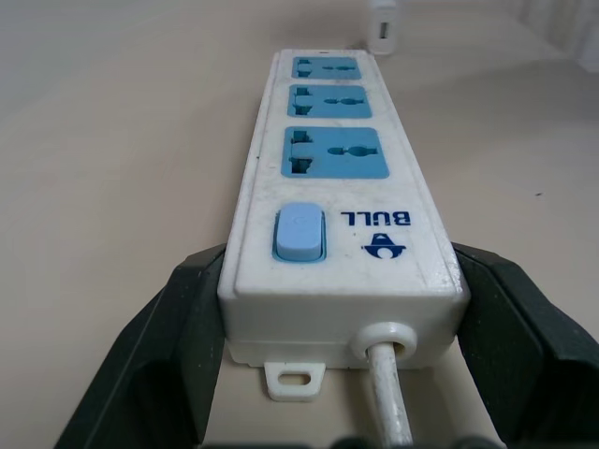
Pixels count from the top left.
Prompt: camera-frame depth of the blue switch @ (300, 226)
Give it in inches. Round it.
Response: I'd estimate 4 in.

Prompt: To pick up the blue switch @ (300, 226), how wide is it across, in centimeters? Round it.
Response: Something like 1 cm.

